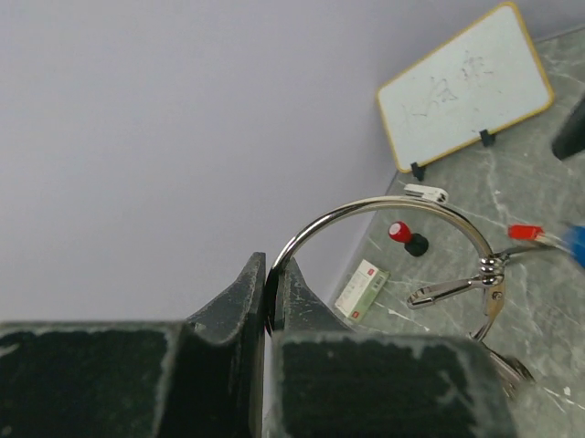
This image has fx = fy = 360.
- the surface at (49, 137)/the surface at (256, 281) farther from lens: the surface at (49, 137)
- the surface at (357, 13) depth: 75.1 centimetres
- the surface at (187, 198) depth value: 65.9 centimetres
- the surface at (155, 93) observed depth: 61.1 centimetres
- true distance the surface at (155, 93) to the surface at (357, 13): 45.6 centimetres
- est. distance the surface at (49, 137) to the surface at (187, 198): 23.2 centimetres
